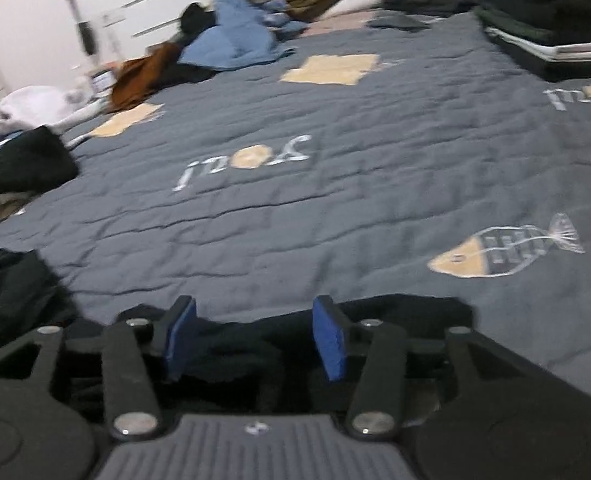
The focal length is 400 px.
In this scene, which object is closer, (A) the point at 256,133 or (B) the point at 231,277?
(B) the point at 231,277

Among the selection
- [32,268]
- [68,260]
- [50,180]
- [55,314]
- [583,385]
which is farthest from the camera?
[50,180]

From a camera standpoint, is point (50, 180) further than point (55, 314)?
Yes

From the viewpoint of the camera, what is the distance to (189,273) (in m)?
0.402

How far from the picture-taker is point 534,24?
1.775ft

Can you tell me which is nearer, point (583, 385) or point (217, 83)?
point (583, 385)

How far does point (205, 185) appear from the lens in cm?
53.9

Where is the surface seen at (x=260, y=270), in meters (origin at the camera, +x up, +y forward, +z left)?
(-0.029, 0.380, 0.032)

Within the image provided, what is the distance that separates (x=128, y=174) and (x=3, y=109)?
858mm

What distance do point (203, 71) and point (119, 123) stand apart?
28.3 cm

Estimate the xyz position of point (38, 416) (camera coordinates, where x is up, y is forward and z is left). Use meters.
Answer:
(-0.029, 0.052, 0.040)

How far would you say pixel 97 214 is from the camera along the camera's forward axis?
0.560 meters

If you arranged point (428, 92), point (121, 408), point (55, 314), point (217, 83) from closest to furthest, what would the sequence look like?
point (121, 408)
point (55, 314)
point (428, 92)
point (217, 83)

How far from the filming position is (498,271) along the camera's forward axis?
296 millimetres

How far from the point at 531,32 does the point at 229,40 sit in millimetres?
820

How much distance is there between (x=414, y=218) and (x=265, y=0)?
119.6 cm

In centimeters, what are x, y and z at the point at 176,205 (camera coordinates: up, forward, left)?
(4.5, 51.9, 15.6)

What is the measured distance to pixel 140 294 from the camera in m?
0.393

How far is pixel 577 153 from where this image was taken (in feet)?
1.227

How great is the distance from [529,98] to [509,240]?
0.304 m

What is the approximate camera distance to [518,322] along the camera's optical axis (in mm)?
255

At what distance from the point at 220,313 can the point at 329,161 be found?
0.812ft

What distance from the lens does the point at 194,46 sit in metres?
1.081
